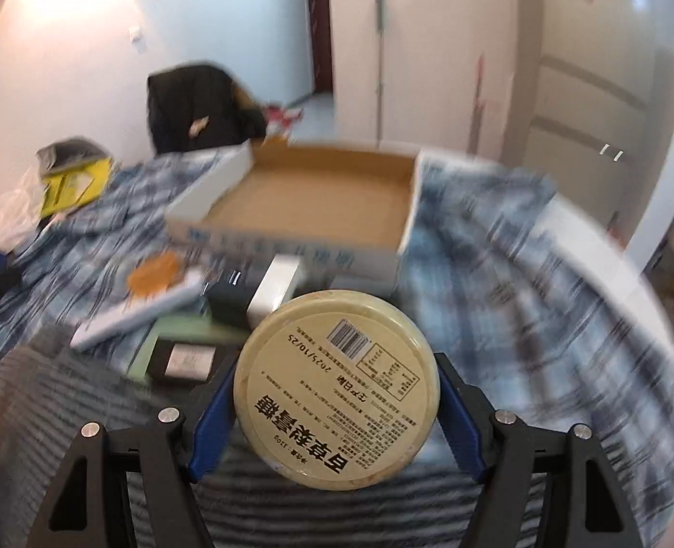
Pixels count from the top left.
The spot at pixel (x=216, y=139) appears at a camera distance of 50.3 in.
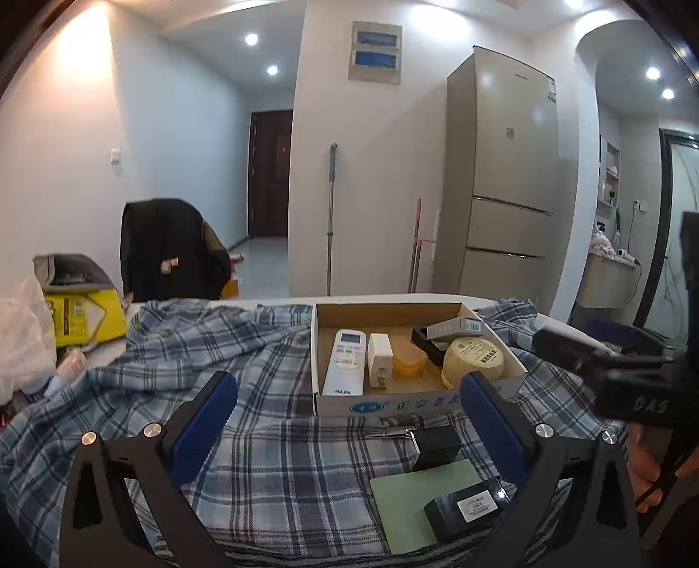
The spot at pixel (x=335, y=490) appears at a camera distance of 6.7 in.
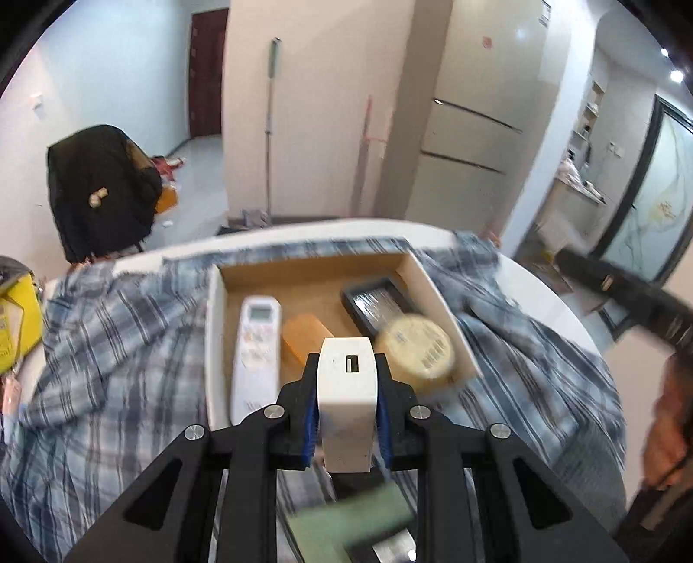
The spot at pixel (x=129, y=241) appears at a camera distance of 38.9 in.
